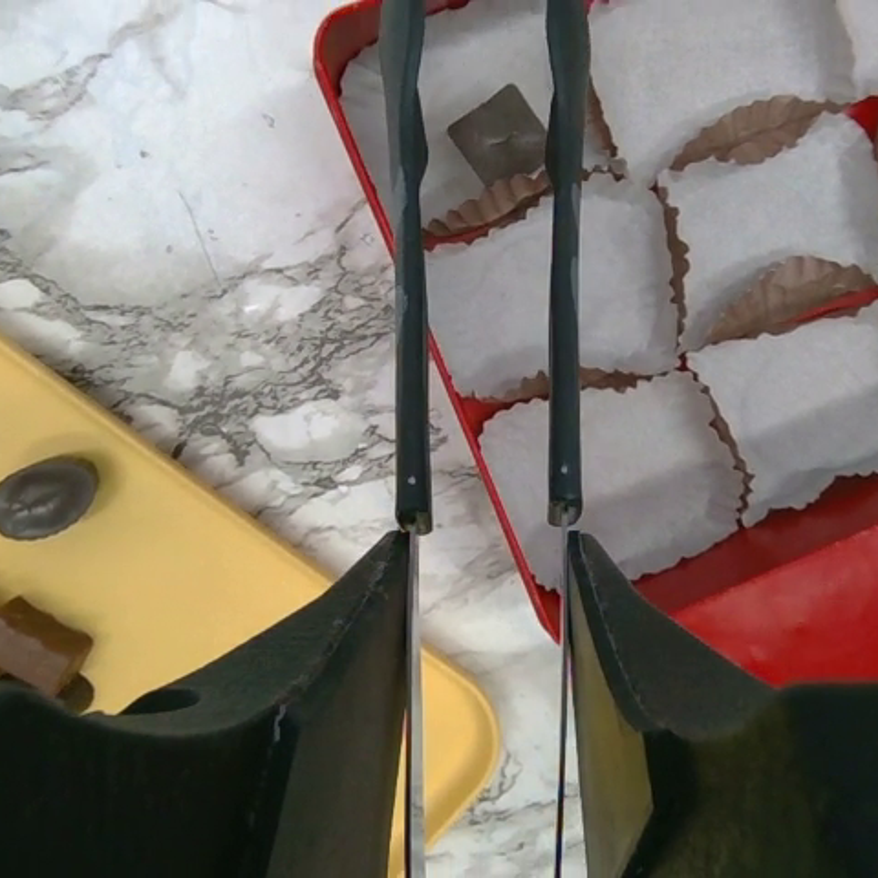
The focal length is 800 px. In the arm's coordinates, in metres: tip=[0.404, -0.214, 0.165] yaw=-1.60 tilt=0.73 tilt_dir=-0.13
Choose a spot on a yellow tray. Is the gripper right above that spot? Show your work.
Yellow tray: at (163, 575)
Where the gripper would land: (474, 466)
Gap right in the picture ≈ -0.114 m
Gap up in the picture ≈ -0.048 m
Picture right, in the arm's axes = (cos(yaw), sin(yaw)) = (cos(-1.60), sin(-1.60)) = (-0.029, -1.000)
Picture up, in the arm's axes = (-sin(yaw), cos(yaw)) = (1.000, -0.029)
Move = gap right × picture right + gap up × picture up = -0.114 × (-0.029, -1.000) + (-0.048) × (1.000, -0.029) = (-0.045, 0.115) m
Target = tip + move = (0.404, -0.214) + (-0.045, 0.115) = (0.359, -0.099) m
Length of the move = √((-0.045)² + 0.115²) = 0.123 m
Lined up (within 0.02 m)? 0.123 ≥ 0.02, so no
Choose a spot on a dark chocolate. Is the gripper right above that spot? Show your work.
Dark chocolate: at (22, 641)
Where the gripper would land: (474, 466)
Gap right in the picture ≈ -0.156 m
Gap up in the picture ≈ -0.066 m
Picture right, in the arm's axes = (cos(yaw), sin(yaw)) = (cos(-1.60), sin(-1.60)) = (-0.029, -1.000)
Picture up, in the arm's axes = (-sin(yaw), cos(yaw)) = (1.000, -0.029)
Move = gap right × picture right + gap up × picture up = -0.156 × (-0.029, -1.000) + (-0.066) × (1.000, -0.029) = (-0.061, 0.158) m
Target = tip + move = (0.404, -0.214) + (-0.061, 0.158) = (0.343, -0.056) m
Length of the move = √((-0.061)² + 0.158²) = 0.169 m
Lined up (within 0.02 m)? 0.169 ≥ 0.02, so no
